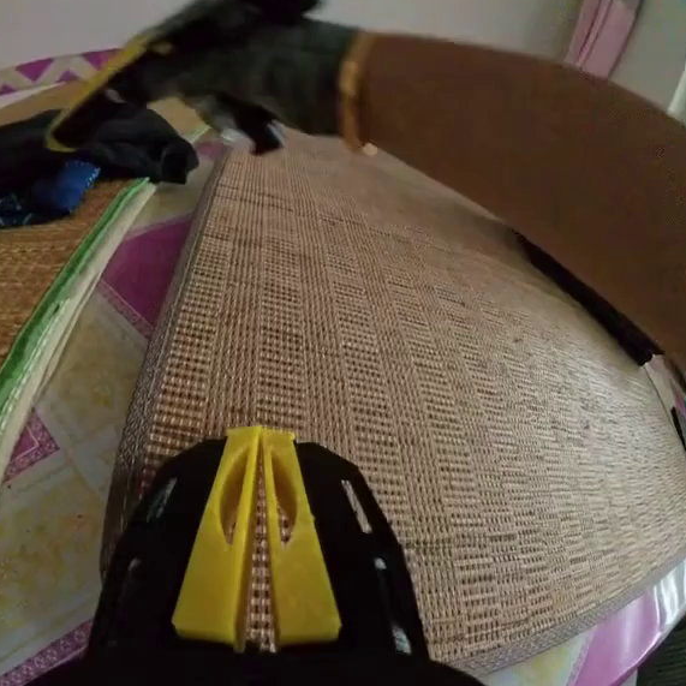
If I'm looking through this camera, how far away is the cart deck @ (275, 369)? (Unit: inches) This photo doesn't show any cart deck.
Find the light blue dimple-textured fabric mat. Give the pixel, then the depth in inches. I don't see the light blue dimple-textured fabric mat anywhere in the frame.
Give the pixel coordinates of the lighter woven mat. (431, 346)
Work out how far the purple-patterned sheet @ (83, 406) is from the camera's viewpoint. (Unit: inches) 6.9in
